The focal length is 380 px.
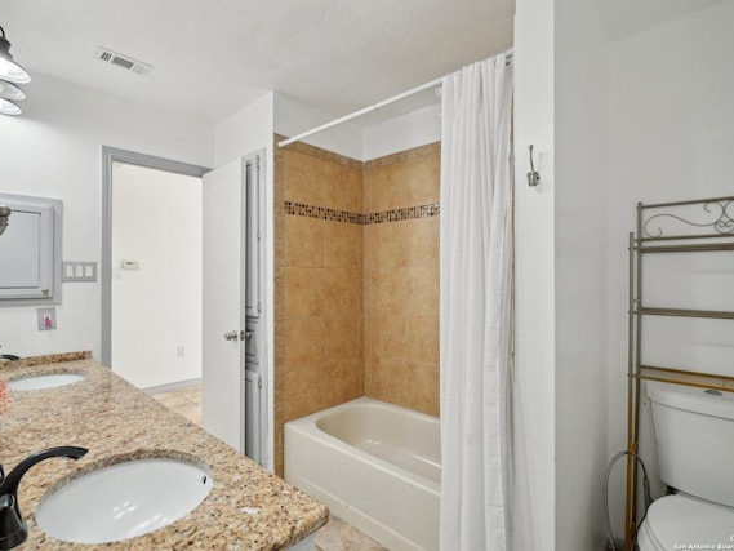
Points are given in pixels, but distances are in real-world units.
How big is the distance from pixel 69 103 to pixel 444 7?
2150mm

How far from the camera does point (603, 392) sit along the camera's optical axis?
1.78 metres

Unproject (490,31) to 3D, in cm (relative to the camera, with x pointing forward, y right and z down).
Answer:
(180, 59, -116)

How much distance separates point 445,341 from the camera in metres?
1.50

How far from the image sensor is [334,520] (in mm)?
2065

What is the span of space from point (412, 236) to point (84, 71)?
2.13 m

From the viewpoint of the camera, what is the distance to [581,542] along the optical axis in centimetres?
145

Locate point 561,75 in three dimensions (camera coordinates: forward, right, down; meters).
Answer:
(1.30, 0.67, -0.69)

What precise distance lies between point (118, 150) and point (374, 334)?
6.79 feet

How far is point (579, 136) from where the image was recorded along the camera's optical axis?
58.0 inches

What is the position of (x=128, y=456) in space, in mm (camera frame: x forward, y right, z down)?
(1009, -629, 477)

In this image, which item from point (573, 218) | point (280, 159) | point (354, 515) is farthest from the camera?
point (280, 159)

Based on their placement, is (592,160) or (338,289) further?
(338,289)

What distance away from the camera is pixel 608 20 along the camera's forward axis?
170cm

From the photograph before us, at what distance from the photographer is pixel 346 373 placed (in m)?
2.76

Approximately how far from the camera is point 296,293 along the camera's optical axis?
7.95ft

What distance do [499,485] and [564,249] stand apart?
846 mm

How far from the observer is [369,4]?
161cm

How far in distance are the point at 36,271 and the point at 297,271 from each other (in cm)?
135

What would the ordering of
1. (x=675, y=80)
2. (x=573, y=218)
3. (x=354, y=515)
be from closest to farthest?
(x=573, y=218)
(x=675, y=80)
(x=354, y=515)

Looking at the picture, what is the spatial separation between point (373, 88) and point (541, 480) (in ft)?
7.27

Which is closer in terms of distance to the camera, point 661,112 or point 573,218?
point 573,218

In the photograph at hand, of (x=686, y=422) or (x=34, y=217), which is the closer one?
(x=686, y=422)
